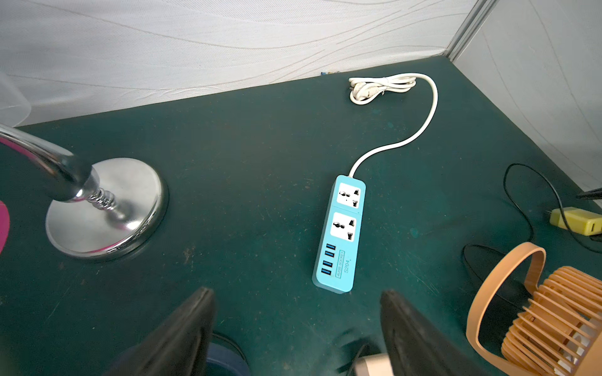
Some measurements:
From the image, the width of the light-blue power strip is estimated at 2 inches.
Physically, the light-blue power strip is about 6 inches in length.
